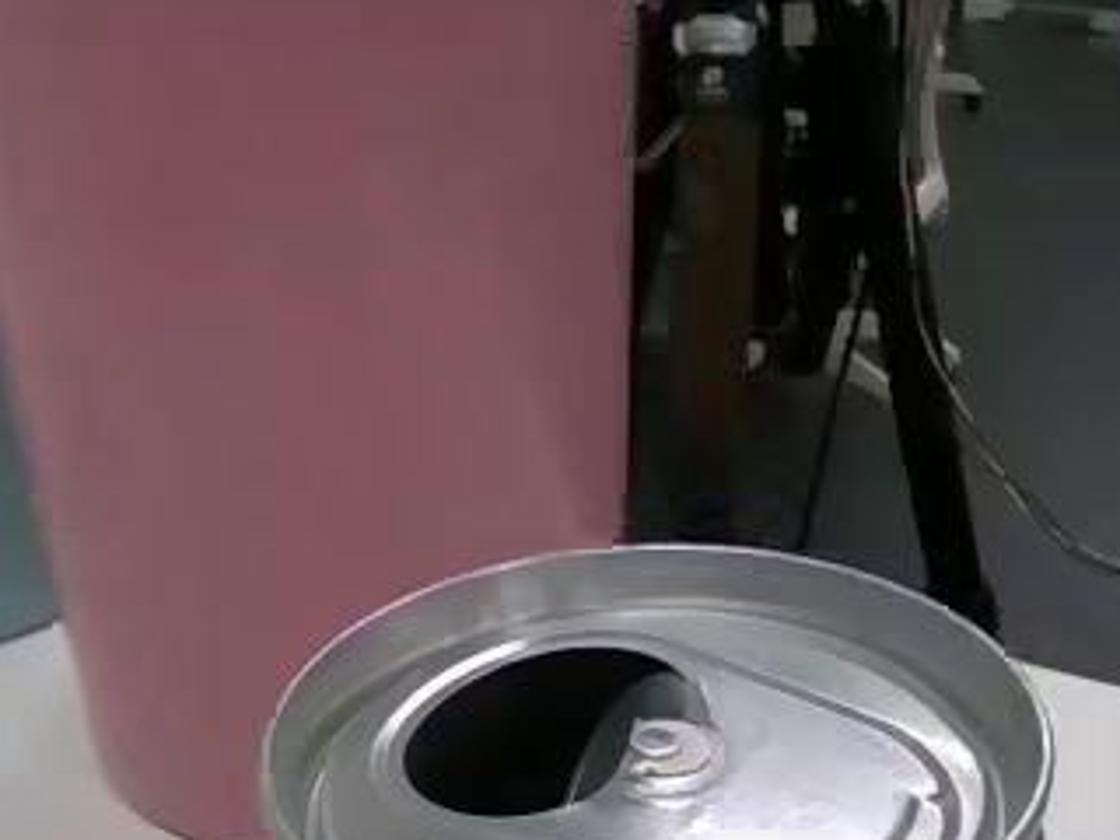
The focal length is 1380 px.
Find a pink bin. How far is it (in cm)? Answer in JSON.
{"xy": [285, 250], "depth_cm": 26.3}
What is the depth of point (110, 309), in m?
0.270
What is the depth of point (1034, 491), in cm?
235.2
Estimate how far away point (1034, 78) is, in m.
5.490
